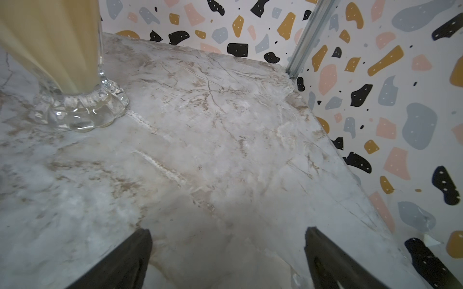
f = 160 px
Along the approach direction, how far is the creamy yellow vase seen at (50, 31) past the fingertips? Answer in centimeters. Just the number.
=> 8.1
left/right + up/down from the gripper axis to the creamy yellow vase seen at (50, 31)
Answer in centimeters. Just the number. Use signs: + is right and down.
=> -13.5, -10.4
